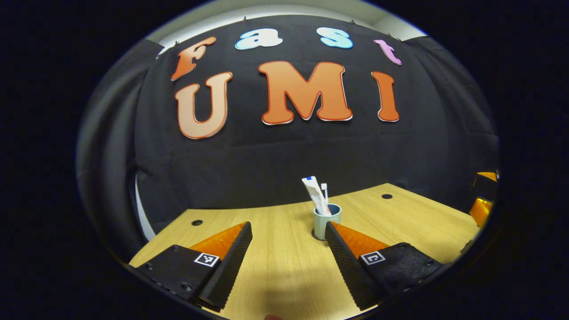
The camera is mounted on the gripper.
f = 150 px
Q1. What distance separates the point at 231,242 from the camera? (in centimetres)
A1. 9.8 centimetres.

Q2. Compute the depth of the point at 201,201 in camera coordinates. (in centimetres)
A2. 61.1 centimetres.

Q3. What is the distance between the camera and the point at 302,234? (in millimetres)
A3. 418 millimetres.

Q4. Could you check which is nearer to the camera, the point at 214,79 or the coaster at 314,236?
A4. The coaster at 314,236.

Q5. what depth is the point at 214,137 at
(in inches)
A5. 21.6 inches.

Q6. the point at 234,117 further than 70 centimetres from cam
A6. No.

